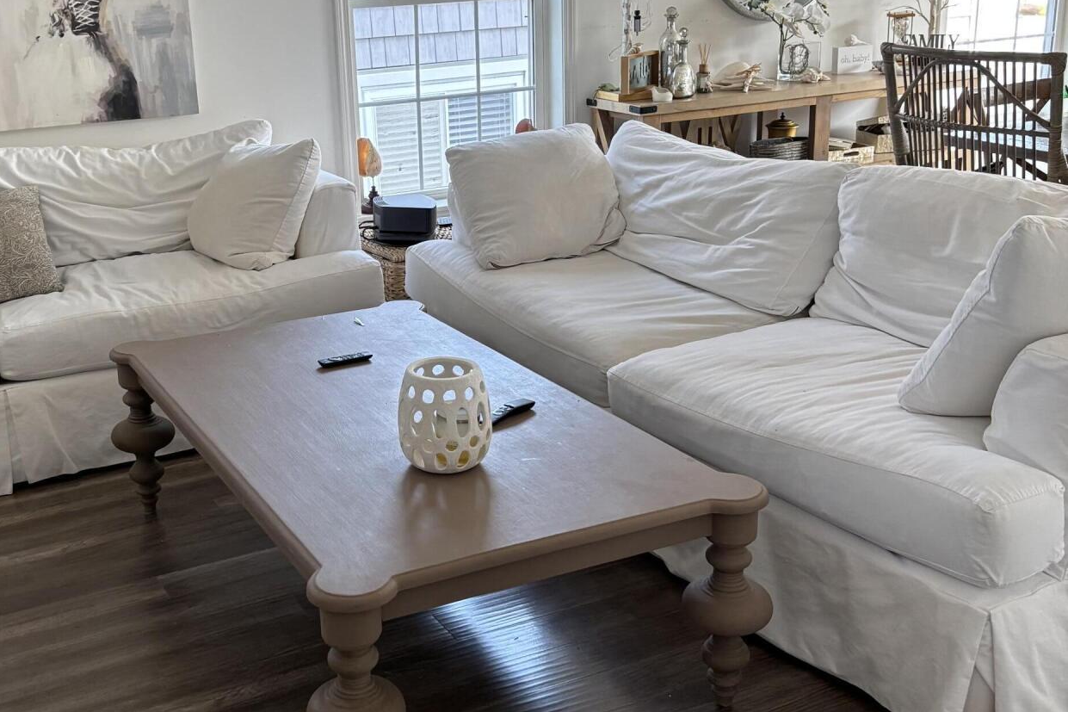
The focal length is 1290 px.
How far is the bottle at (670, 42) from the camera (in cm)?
535.2
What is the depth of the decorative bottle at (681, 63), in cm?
526.8
